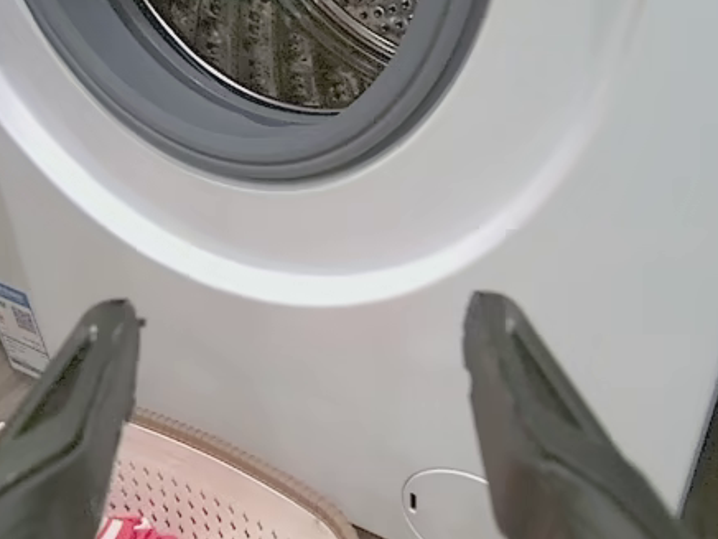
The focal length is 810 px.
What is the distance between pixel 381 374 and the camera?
0.528 m

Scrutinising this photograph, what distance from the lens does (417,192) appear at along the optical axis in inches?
17.81

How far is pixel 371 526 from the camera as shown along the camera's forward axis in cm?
64.0

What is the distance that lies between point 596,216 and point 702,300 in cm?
6.1

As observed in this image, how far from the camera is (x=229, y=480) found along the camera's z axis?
558 mm

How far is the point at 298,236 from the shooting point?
0.519 m

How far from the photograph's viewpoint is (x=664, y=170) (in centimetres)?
36.0

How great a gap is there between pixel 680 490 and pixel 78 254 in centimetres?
44.2

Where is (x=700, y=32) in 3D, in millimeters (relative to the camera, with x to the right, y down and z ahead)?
(133, -93, 319)

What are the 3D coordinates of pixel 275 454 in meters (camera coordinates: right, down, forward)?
(-0.066, 0.144, 0.643)

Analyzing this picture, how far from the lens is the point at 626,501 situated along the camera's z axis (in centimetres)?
7.6

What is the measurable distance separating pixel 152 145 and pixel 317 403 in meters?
0.214

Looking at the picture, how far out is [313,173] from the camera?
1.597 feet

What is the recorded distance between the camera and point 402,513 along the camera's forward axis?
23.93 inches

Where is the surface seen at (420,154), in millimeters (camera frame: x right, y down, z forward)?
(33, -62, 438)
